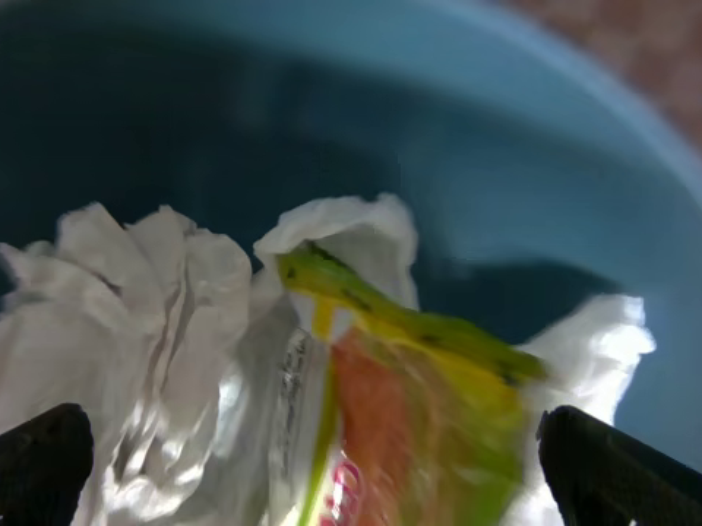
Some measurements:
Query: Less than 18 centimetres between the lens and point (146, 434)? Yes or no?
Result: yes
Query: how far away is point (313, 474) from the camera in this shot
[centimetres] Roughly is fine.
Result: 10 centimetres
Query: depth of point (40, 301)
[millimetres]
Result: 94 millimetres
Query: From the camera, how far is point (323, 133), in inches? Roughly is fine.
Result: 5 inches
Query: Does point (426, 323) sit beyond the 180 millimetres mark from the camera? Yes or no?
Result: no
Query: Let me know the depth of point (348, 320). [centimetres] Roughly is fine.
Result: 9 centimetres
